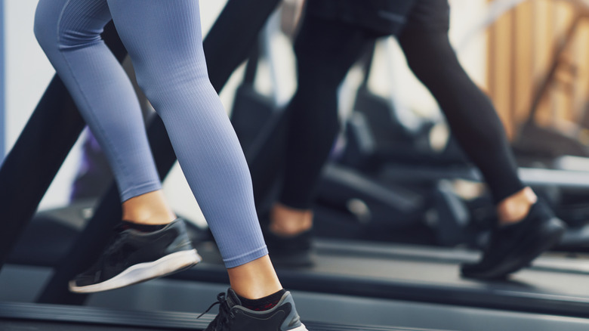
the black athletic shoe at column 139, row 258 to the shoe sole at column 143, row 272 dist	0.03m
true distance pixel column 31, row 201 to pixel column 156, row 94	0.60m
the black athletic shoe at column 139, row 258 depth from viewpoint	1.68m
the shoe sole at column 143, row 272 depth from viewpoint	1.67m
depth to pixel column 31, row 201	2.01m
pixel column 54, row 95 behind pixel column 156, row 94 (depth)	0.41m
